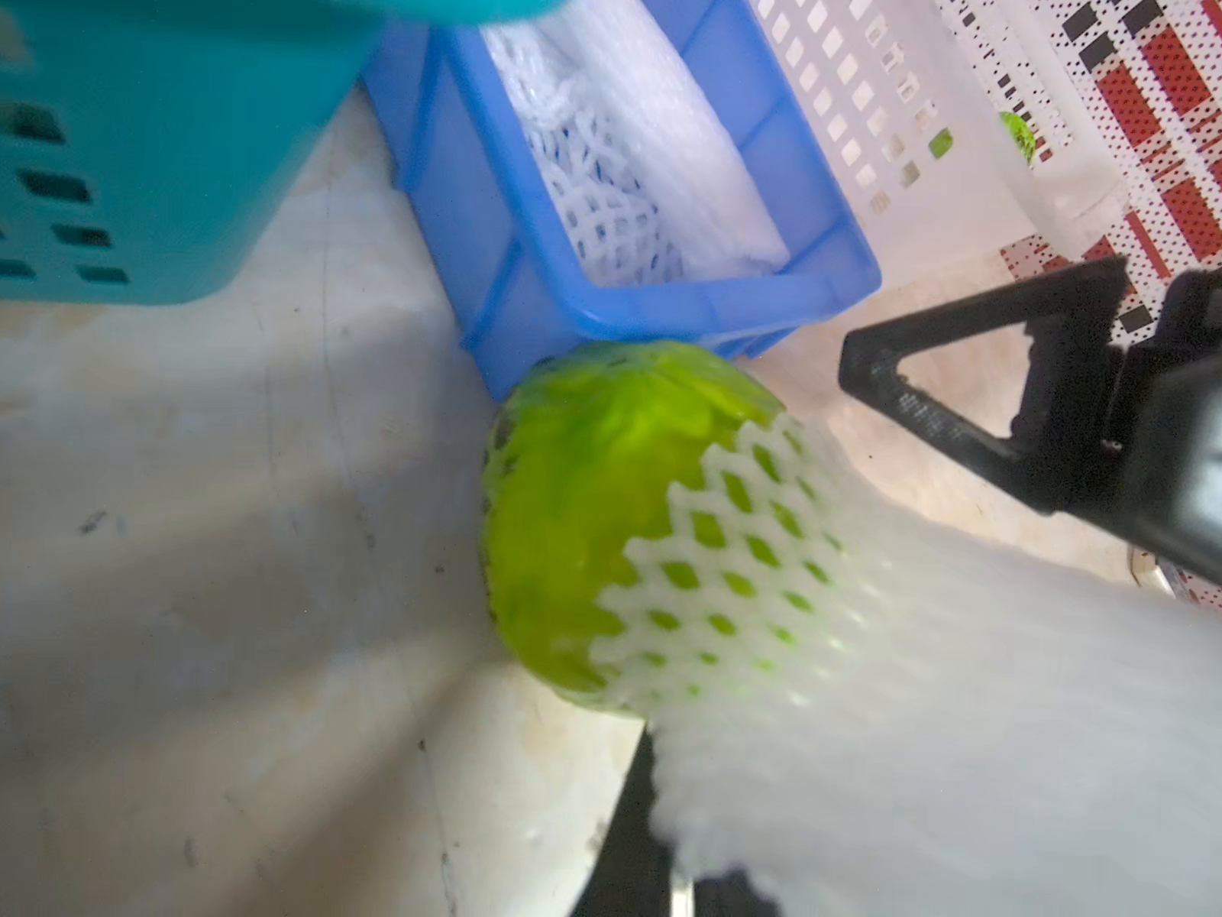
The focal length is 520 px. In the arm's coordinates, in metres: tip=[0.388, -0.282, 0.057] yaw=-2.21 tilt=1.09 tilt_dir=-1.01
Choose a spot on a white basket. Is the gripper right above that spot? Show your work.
White basket: at (898, 81)
Where the gripper would land: (578, 748)
Error right in the image: about 0.053 m
Error up in the image: about 0.182 m
Image right, in the arm's axes = (cos(yaw), sin(yaw)) = (cos(-2.21), sin(-2.21)) = (-0.597, -0.803)
Image up, in the arm's axes = (-sin(yaw), cos(yaw)) = (0.803, -0.597)
Move = error right * image right + error up * image up = 0.053 * (-0.597, -0.803) + 0.182 * (0.803, -0.597) = (0.115, -0.151) m
Target = tip + move = (0.388, -0.282) + (0.115, -0.151) = (0.503, -0.433) m
Distance to move = sqrt(0.115^2 + (-0.151)^2) = 0.190 m
Lined up (within 0.02 m)? 0.190 >= 0.02, so no
